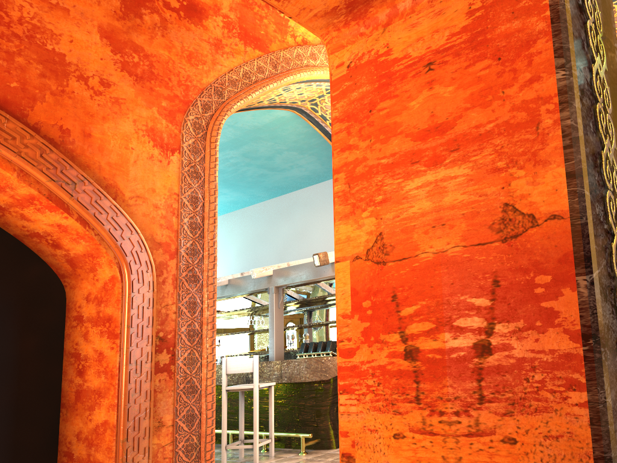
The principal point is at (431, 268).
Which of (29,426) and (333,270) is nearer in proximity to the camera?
(29,426)

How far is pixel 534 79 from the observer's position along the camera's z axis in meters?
1.81

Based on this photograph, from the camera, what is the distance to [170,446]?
3629mm

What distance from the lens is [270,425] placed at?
678cm

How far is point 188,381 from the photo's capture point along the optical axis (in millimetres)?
3779

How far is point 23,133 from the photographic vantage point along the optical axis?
3098mm

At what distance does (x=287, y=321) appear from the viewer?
959 cm

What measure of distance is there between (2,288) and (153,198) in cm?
117

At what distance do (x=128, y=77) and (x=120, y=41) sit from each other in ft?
0.86

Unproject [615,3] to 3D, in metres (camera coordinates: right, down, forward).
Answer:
(1.65, -2.45, 4.75)

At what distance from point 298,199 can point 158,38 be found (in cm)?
593

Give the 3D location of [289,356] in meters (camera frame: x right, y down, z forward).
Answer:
(-2.60, 1.63, 9.47)

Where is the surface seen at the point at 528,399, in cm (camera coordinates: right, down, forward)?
(33, 43, 170)

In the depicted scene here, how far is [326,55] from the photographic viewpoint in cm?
541

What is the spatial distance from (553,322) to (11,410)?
12.7ft

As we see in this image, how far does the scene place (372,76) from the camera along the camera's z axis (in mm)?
2243

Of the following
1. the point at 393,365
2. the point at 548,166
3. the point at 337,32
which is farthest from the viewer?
the point at 337,32

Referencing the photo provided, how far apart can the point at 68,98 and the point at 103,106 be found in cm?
21

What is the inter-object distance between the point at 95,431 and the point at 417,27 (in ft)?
10.9

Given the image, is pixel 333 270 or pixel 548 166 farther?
pixel 333 270

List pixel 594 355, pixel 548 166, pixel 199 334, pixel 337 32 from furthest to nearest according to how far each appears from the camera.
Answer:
pixel 199 334, pixel 337 32, pixel 548 166, pixel 594 355

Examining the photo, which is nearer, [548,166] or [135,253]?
[548,166]

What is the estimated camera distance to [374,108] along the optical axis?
2.22 meters
